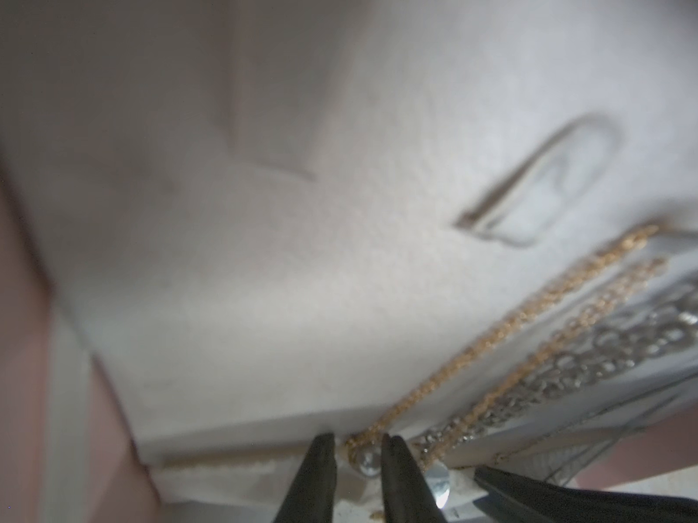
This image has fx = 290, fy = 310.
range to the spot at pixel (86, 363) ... 5.2cm
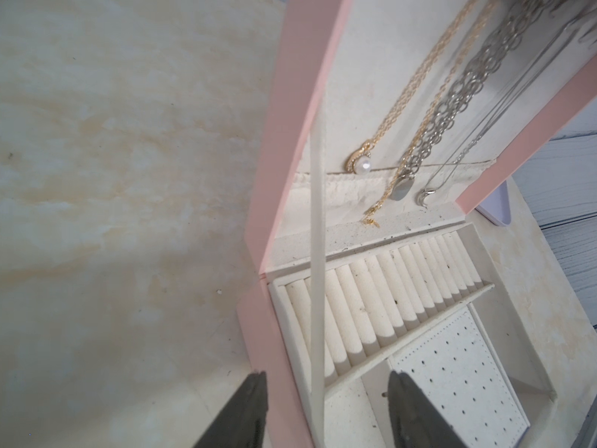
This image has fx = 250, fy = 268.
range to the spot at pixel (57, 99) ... 20.8cm
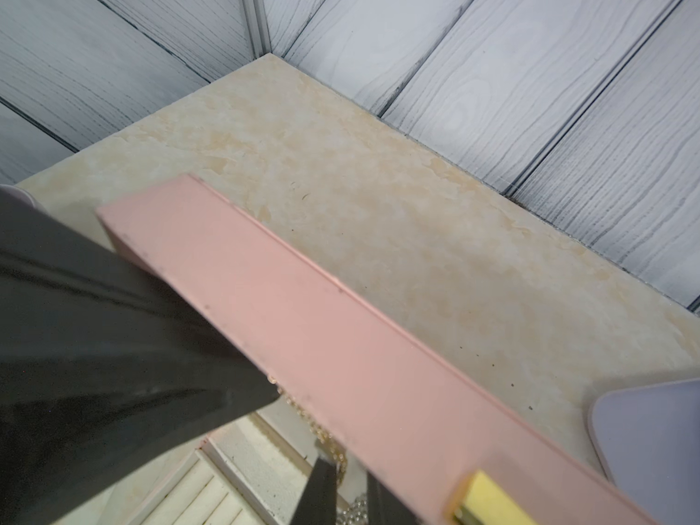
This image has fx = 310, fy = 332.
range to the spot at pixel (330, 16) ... 44.8cm
